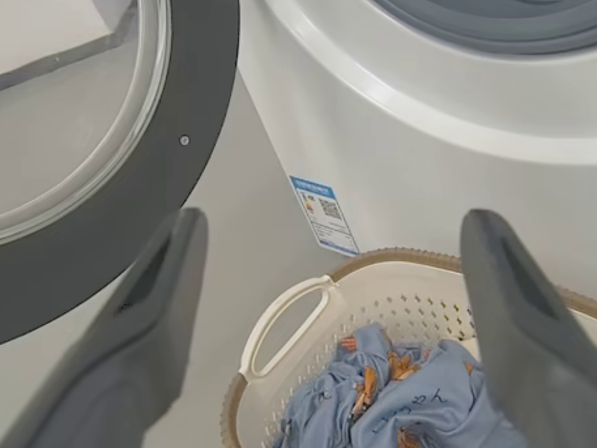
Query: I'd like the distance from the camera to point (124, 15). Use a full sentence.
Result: The distance between the camera and point (124, 15) comes out to 16.4 inches.
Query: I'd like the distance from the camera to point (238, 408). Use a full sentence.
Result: The distance between the camera and point (238, 408) comes out to 18.7 inches.
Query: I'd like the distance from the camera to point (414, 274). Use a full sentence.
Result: The distance between the camera and point (414, 274) comes out to 21.0 inches.
